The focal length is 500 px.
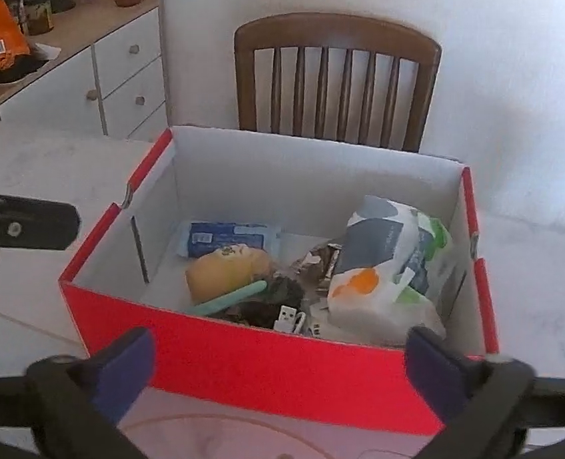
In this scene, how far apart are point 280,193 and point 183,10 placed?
86.8 cm

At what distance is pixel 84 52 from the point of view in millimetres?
876

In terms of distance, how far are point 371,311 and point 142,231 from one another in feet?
0.67

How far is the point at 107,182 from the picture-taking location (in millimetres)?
558

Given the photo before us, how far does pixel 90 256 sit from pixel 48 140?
38.7 centimetres

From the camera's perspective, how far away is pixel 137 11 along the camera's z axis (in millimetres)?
1039

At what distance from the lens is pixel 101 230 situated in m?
0.34

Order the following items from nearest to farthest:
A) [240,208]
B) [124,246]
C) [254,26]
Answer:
[124,246]
[240,208]
[254,26]

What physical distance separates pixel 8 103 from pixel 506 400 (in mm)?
826

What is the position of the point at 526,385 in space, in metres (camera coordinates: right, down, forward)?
(0.044, 0.029, 0.079)

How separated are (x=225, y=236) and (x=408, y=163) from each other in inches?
7.14

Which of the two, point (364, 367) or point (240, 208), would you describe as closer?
point (364, 367)

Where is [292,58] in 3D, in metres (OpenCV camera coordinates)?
(0.021, -0.381, 1.065)

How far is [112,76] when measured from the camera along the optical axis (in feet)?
3.27

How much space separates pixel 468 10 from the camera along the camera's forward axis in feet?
3.10

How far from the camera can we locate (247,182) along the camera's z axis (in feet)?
1.52

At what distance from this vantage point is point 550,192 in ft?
3.79

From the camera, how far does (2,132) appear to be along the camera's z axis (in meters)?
0.65

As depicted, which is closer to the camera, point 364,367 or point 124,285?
point 364,367

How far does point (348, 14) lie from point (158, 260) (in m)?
0.77

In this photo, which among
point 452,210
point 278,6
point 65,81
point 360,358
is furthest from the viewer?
point 278,6

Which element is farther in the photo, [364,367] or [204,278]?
[204,278]

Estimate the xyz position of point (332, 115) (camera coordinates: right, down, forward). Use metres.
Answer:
(0.117, -0.268, 1.145)
